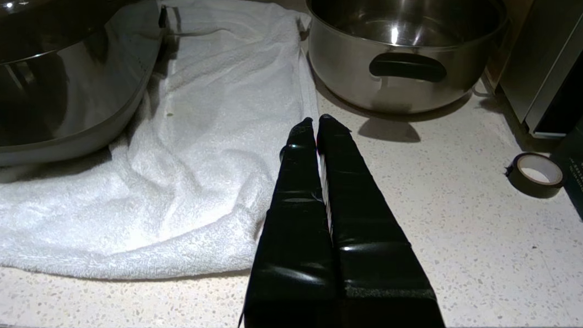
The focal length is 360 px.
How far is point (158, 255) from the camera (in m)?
0.308
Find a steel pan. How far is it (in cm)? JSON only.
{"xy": [406, 32], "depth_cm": 56.2}
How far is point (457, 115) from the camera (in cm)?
47.9
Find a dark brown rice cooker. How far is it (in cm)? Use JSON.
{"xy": [37, 44], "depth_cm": 29.1}
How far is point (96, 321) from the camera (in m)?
0.299
